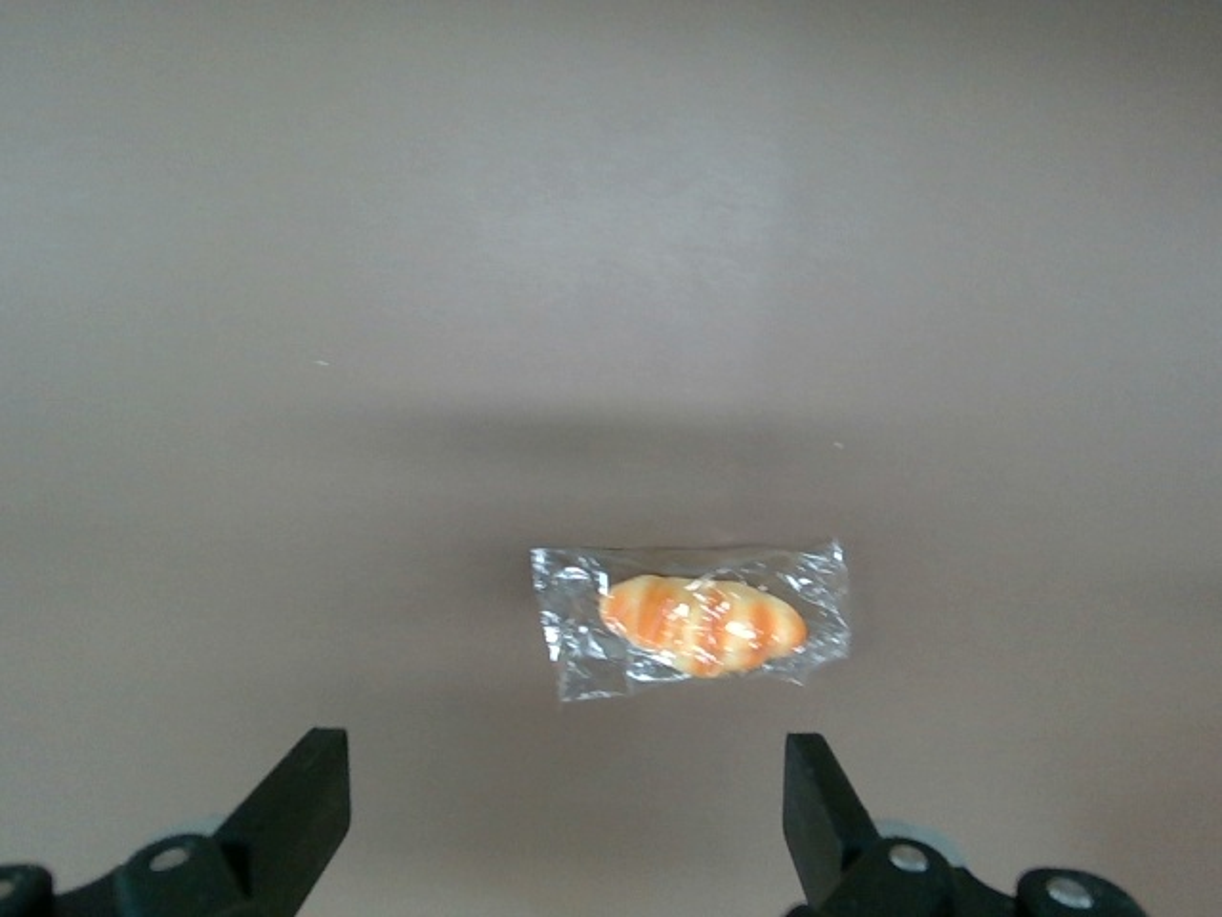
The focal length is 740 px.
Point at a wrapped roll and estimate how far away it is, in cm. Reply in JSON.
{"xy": [697, 623], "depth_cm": 45.9}
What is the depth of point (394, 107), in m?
0.43
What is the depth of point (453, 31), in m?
0.42
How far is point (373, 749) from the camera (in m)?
0.51
